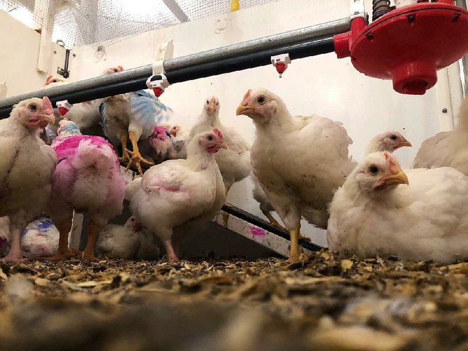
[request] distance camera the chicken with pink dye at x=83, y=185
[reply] The depth of the chicken with pink dye at x=83, y=185 is 109.4 centimetres.
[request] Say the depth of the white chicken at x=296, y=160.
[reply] The distance from the camera to the white chicken at x=296, y=160 is 102.7 centimetres.
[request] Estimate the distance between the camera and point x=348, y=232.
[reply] The camera's distance to point x=348, y=232 comes out to 88.5 centimetres.
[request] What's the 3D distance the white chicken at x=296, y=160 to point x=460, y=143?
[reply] The white chicken at x=296, y=160 and point x=460, y=143 are 30.2 centimetres apart.
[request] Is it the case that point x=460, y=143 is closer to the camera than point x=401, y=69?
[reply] No
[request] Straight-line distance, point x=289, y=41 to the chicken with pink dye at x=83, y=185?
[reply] Taking depth into account, point x=289, y=41 and the chicken with pink dye at x=83, y=185 are 50.3 centimetres apart.
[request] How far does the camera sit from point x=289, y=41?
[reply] The camera is separated from point x=289, y=41 by 95.5 centimetres.
